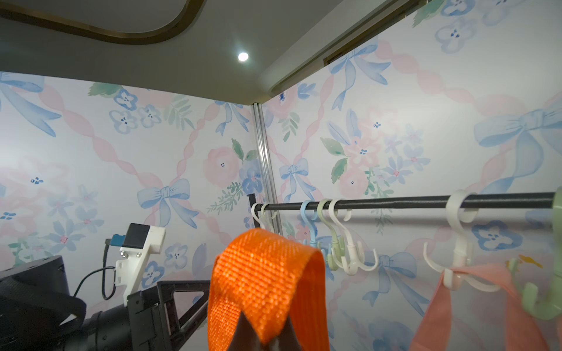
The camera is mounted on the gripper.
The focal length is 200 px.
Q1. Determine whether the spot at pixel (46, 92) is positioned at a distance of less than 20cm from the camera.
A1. No

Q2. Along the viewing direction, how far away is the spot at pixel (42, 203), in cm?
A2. Roughly 42.3cm

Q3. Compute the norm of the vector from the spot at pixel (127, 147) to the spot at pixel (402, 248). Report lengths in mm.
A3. Roughly 775mm

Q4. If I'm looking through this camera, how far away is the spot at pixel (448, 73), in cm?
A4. Roughly 42.1cm

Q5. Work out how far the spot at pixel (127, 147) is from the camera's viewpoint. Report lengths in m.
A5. Roughly 0.530m

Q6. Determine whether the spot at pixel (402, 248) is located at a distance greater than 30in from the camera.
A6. No

